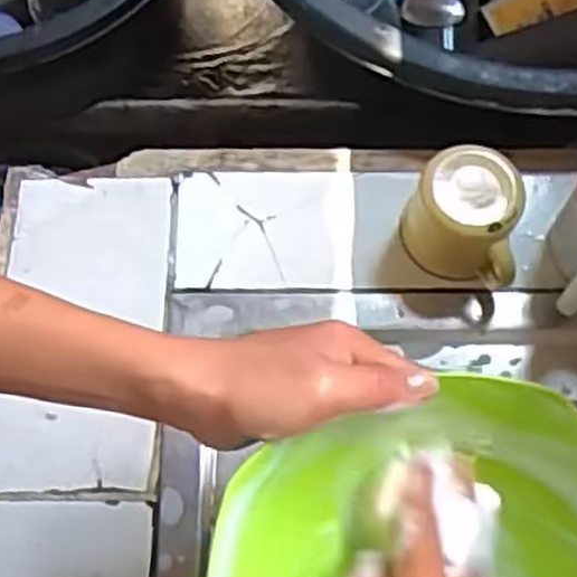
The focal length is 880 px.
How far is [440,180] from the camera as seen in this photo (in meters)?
0.57

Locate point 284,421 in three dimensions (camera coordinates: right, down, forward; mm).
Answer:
(-2, 59, 398)

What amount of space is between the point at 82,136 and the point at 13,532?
47.7 centimetres

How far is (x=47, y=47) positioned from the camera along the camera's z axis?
0.68 meters

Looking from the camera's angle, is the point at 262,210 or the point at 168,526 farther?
the point at 262,210

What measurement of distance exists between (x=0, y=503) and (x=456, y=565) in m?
0.31

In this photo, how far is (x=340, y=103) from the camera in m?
0.86

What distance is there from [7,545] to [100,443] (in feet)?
0.28

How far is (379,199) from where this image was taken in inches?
25.26

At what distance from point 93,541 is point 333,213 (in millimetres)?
276

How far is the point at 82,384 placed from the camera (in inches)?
16.35

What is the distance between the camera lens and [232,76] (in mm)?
884

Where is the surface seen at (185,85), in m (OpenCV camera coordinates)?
(-0.105, -0.205, 0.878)

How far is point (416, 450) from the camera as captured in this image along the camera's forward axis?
0.45m

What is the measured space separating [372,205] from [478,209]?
0.323ft

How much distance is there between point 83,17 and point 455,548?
486 mm

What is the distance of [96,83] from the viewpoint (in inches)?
33.73

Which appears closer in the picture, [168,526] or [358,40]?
[168,526]

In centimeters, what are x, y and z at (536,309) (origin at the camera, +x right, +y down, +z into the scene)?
(17.1, 1.4, 61.7)

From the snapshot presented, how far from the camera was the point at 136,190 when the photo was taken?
647 mm
